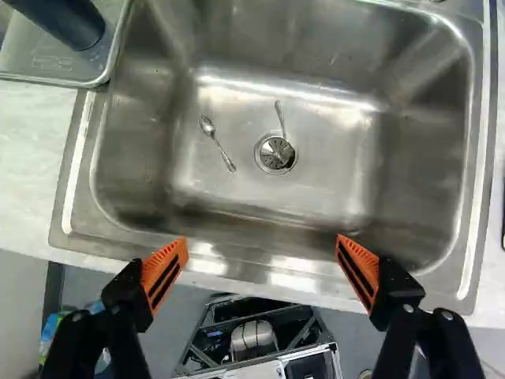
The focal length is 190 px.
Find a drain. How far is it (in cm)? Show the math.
Pixel: (274, 153)
Edge pixels: (259, 140), (289, 170)
Size in pixels = √((289 − 259)² + (170 − 140)²) = 42 px
Real size ≈ 10.8 cm
Depth = focal length × real size / size in pixels = 190 × 10.8 / 42 = 48.9 cm
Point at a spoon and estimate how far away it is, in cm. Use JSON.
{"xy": [207, 126], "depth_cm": 47.4}
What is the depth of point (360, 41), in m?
0.35
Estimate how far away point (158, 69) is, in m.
0.36
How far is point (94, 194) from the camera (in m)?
0.27
